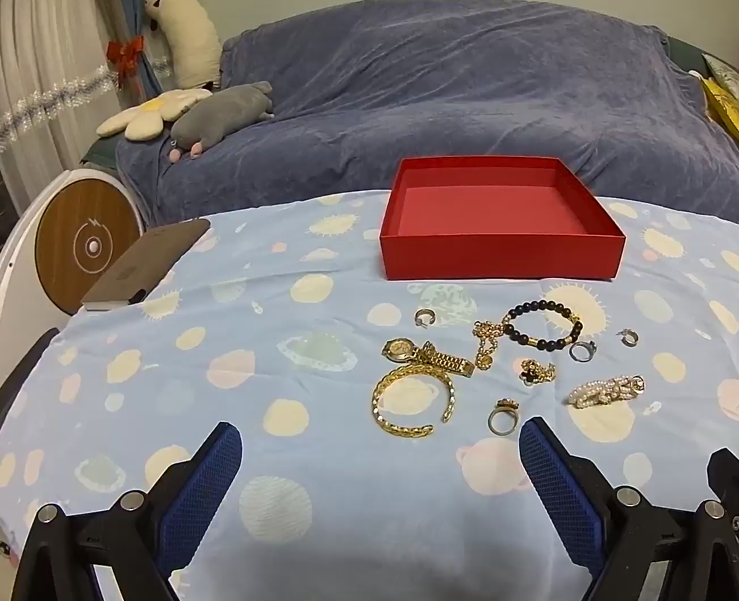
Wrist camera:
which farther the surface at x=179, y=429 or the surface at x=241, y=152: the surface at x=241, y=152
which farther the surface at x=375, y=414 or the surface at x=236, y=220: the surface at x=236, y=220
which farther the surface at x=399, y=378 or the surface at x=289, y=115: the surface at x=289, y=115
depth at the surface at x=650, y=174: 70.4 centimetres
